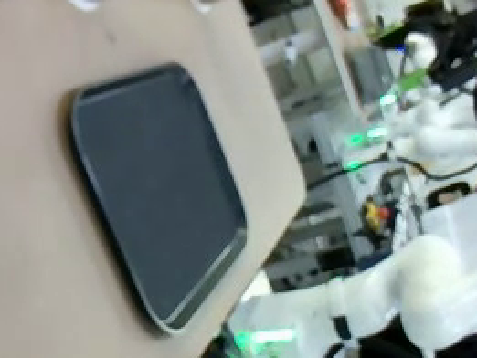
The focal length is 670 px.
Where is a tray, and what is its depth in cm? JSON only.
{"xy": [159, 190], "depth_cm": 73.1}
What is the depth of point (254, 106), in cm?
114.4
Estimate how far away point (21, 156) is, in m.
0.53
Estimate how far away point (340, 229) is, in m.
3.16
